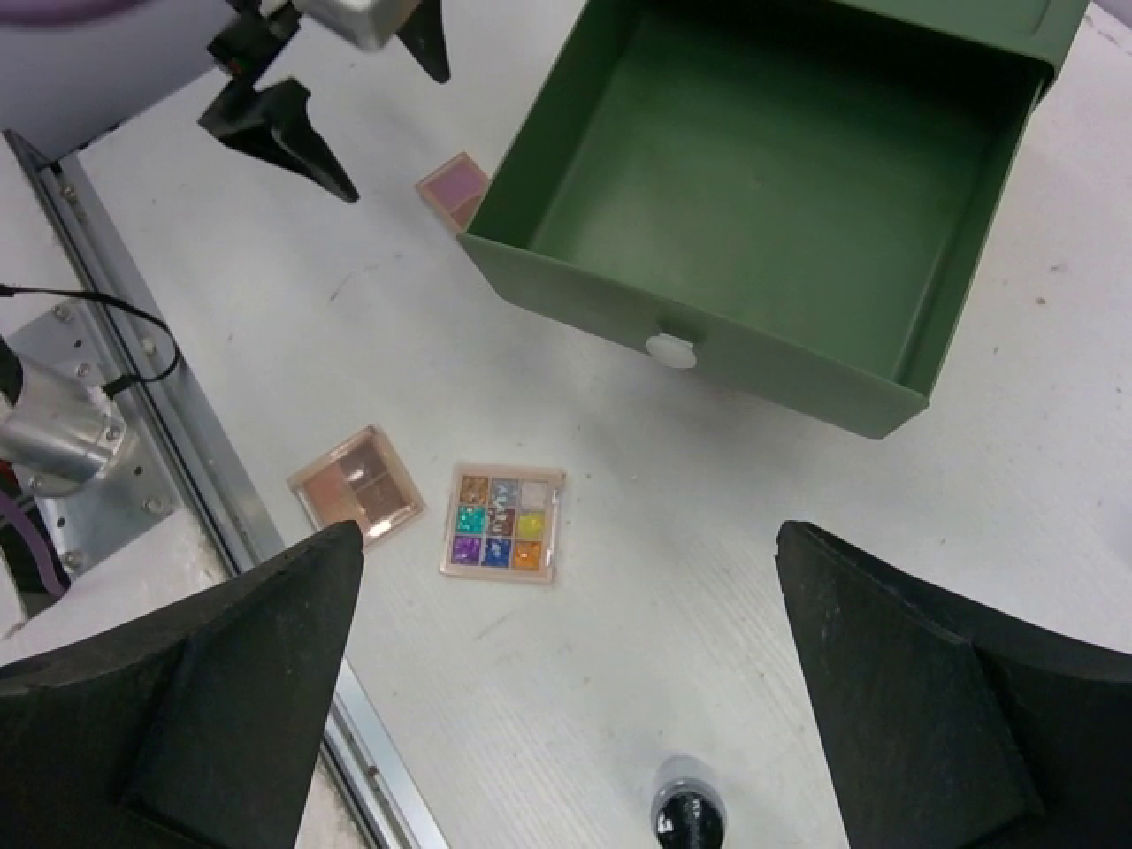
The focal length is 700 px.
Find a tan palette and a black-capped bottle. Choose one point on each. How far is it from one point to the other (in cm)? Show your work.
Tan palette: pixel (358, 485), depth: about 45.1 cm
Black-capped bottle: pixel (687, 814), depth: about 29.5 cm
Difference in the image plane: about 22.8 cm
Depth difference = 45.1 - 29.5 = 15.6 cm
Total distance = sqrt(difference in the image plane^2 + depth difference^2) = sqrt(22.8^2 + 15.6^2) = 27.6 cm
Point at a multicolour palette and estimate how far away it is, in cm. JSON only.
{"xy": [504, 522], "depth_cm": 43.3}
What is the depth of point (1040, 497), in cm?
40.6
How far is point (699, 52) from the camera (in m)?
0.338
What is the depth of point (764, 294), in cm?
30.5
